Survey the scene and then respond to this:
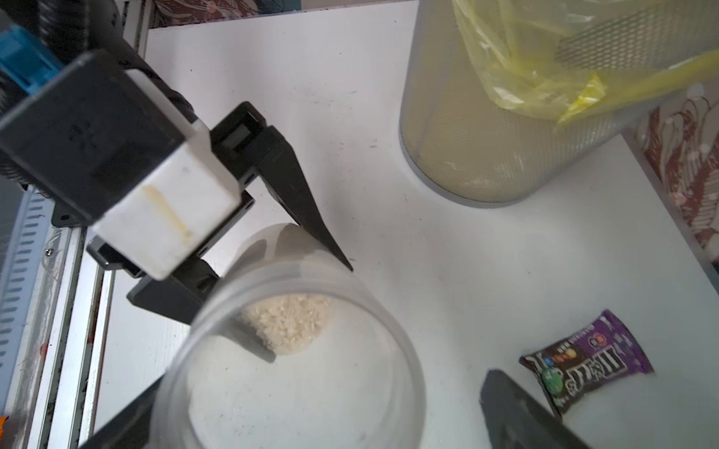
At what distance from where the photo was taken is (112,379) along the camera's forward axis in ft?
1.012

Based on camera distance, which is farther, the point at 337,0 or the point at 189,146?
the point at 337,0

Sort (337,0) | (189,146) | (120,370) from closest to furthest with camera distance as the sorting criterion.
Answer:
(189,146), (120,370), (337,0)

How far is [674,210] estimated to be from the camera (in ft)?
1.490

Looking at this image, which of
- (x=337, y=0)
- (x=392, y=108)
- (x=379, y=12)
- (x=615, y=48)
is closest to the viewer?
(x=615, y=48)

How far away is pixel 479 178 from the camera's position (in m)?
0.364

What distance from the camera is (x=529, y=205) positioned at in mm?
420

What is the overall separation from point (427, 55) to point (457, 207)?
189 mm

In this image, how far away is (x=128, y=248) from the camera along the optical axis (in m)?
0.070

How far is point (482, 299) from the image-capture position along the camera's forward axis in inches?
14.60

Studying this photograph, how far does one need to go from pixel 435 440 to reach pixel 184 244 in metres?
0.332

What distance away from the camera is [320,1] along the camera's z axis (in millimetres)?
588

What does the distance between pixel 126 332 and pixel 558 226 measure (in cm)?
53.5

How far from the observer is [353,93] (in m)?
0.468

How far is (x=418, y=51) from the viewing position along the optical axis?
30.3 centimetres

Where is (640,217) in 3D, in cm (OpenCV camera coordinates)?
(36.0, -0.9, 42.6)

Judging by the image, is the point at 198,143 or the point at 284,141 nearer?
the point at 198,143

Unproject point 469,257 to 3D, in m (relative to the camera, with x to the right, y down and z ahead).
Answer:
(0.133, 0.037, 0.388)

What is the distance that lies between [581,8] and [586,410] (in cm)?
35.3

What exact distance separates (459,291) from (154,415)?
1.135 feet

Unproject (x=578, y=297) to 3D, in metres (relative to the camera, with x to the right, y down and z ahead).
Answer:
(0.253, 0.079, 0.381)

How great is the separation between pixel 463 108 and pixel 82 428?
0.476 m

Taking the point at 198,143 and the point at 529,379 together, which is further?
the point at 529,379
